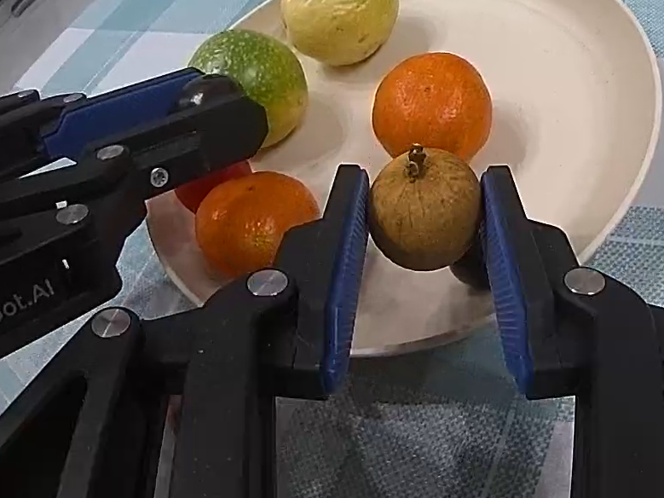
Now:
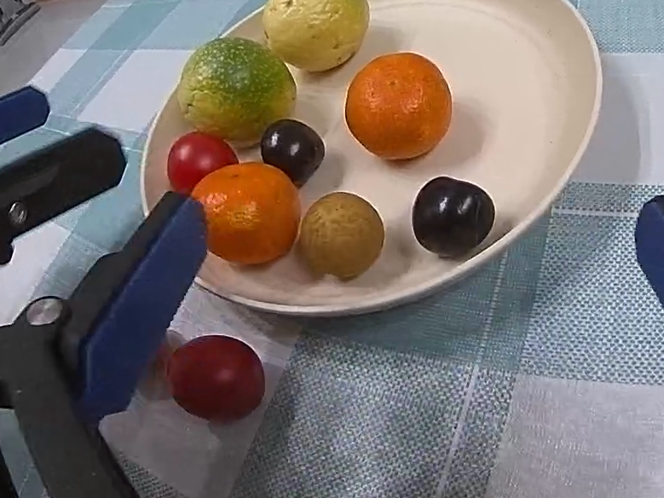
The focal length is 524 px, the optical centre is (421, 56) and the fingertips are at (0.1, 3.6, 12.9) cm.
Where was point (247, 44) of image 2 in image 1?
[263, 36]
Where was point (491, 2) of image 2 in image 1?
out of view
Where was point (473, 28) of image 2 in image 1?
[513, 24]
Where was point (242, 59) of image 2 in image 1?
[257, 53]
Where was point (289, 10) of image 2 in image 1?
out of view
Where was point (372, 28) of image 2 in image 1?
[401, 19]
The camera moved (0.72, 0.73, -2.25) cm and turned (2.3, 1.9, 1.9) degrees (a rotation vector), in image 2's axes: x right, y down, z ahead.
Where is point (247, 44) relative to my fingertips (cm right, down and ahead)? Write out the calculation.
Same point in image 1: (263, 36)
Lens distortion: small
Without the rotation = (263, 36) rotated by (-2.3, -1.9, -1.9) degrees = (244, 63)
Disparity in y = 63 - 44 = 19 px
Pixels from centre = 63 - 56 = 7 px
Depth = (focal length × move down - pixels from centre × move ahead) / disparity = (524 × 0.73 - 7 × (-2.25)) / 19 = (382.52 - (-15.75)) / 19 = 398.27 / 19 = 21.0 cm
Right of the camera ≈ -7.2 cm
Down from the camera ≈ -0.5 cm
Offset = (right, down, depth) - fingertips = (-7.2, -0.5, 21.0) - (0.1, 3.6, 12.9) = (-7.3, -4.1, 8.1) cm
Between the fingers? no
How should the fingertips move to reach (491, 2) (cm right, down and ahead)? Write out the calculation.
Same point in image 1: out of view, so can't triangulate
Estimated depth ≈ 25.4 cm
Right of the camera = (x - centre x) × depth / focal length = (491 - 421) × 25.4 / 524 = 3.4 cm
Down from the camera = (y - centre y) × depth / focal length = (2 - 56) × 25.4 / 524 = -2.6 cm
Offset = (right, down, depth) - fingertips = (3.4, -2.6, 25.4) - (0.1, 3.6, 12.9) = (3.3, -6.2, 12.5) cm
Between the fingers? no
